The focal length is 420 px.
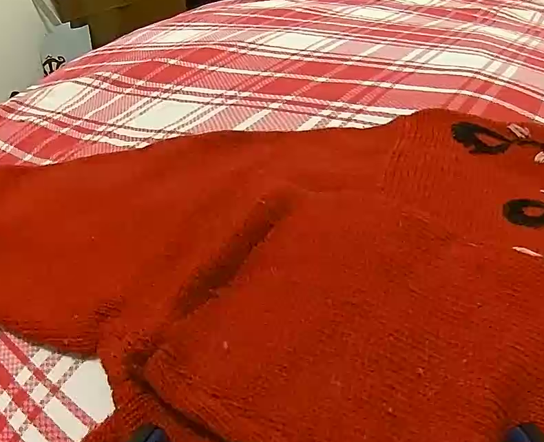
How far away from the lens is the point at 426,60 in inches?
12.84

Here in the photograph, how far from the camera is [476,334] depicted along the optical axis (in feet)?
0.378

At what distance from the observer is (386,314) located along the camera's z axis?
0.127 m

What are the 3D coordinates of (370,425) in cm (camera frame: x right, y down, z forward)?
(2.5, 5.3, 9.9)

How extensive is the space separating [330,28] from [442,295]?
0.391 meters

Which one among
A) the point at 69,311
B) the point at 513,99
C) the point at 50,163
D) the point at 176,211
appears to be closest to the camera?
the point at 69,311

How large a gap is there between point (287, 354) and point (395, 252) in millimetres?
56

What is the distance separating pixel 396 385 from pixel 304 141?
0.153 m

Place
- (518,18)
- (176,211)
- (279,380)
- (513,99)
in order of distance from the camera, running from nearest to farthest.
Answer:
1. (279,380)
2. (176,211)
3. (513,99)
4. (518,18)

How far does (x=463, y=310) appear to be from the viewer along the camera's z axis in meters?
0.123

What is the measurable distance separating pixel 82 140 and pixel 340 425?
29.4 cm

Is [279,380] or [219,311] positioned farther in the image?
[219,311]

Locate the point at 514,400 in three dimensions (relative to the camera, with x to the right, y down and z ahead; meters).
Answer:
(0.067, 0.048, 0.096)

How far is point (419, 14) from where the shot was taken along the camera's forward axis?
486 mm

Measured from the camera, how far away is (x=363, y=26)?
437mm

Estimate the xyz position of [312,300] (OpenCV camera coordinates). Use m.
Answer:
(0.013, 0.026, 0.136)

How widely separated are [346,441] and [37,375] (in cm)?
12.3

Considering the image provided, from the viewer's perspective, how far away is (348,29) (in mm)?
429

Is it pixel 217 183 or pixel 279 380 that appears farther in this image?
pixel 217 183

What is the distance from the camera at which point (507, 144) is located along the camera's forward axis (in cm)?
19.3

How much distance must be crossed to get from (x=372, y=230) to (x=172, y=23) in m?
0.528

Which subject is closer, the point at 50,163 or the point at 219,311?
the point at 219,311

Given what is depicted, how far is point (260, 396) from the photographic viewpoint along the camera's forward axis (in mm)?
111
